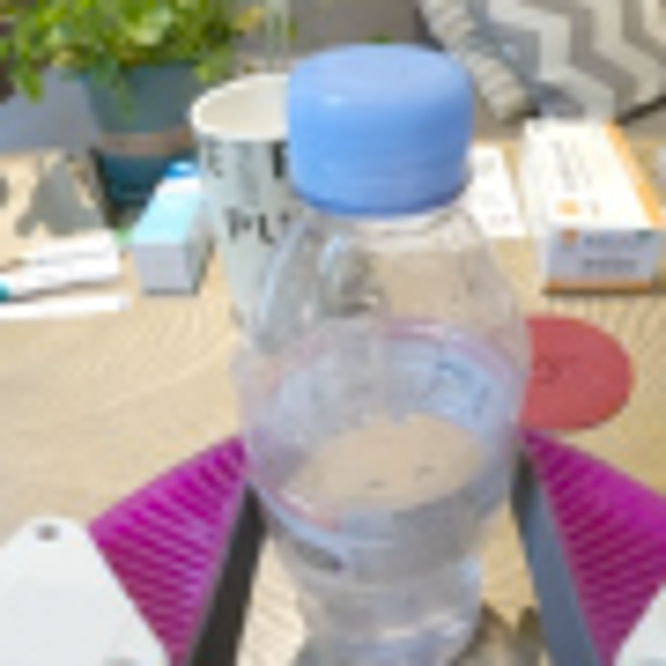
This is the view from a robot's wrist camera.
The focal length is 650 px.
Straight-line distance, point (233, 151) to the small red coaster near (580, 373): 21.6 cm.
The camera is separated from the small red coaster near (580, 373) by 33.4 cm.
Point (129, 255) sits 45.3 cm from the camera.
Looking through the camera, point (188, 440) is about 32.2 cm away.
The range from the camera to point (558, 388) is 32.8 cm.
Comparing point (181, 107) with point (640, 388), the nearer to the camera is point (640, 388).
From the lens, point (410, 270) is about 9.6 cm away.
